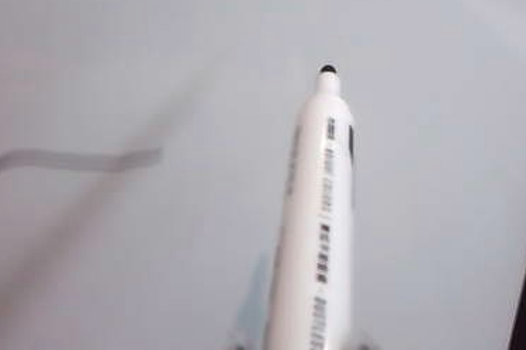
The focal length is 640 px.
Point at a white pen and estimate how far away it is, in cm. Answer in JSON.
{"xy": [308, 331], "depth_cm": 10.3}
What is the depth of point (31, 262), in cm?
33.9
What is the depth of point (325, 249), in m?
0.117
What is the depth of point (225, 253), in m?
0.352
